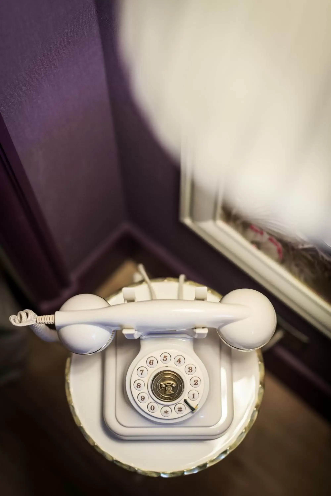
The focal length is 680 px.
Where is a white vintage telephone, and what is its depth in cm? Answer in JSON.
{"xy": [163, 356], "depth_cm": 74.1}
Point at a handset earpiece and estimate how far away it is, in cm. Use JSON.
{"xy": [85, 331], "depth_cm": 68.6}
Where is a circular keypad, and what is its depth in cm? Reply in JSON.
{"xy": [167, 384], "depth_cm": 73.5}
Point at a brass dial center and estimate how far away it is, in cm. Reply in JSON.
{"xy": [167, 385], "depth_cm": 73.5}
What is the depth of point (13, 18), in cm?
65.3
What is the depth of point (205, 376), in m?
0.736
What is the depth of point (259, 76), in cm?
65.4
